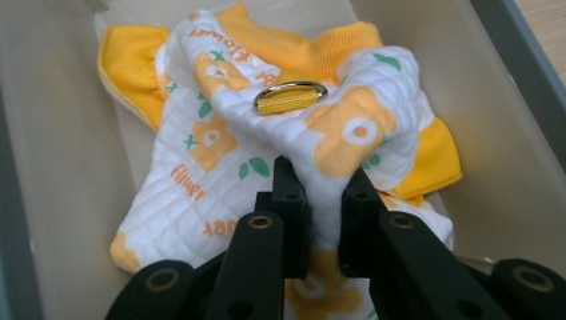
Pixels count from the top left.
Order point 51,198 and the flowered garment @ 220,143 by distance to the camera: which is closest?
Answer:
Point 51,198
What's the depth to point 527,108? [cm]
Answer:
~11.3 cm
What's the distance from my viewpoint to point 46,208? [cm]
Answer:
~10.0 cm
What distance separates point 35,238 from the camera? [cm]
Answer:
~9.2 cm
